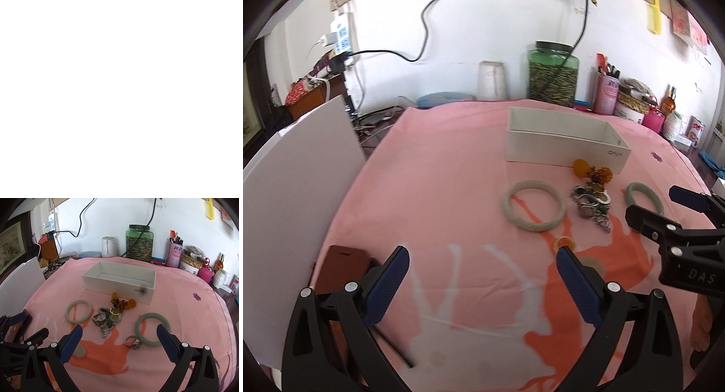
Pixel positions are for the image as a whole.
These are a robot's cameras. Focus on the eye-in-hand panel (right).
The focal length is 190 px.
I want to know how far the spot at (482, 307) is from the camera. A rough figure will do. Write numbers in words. Thirteen centimetres
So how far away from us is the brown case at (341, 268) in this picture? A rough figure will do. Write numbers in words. Thirteen centimetres
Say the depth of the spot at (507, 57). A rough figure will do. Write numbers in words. Thirty-six centimetres
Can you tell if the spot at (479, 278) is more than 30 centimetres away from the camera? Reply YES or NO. NO
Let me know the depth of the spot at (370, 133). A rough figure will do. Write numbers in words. Thirty-eight centimetres
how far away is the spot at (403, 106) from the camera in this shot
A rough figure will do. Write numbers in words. Forty-six centimetres
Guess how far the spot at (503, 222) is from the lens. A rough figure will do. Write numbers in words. Eighteen centimetres
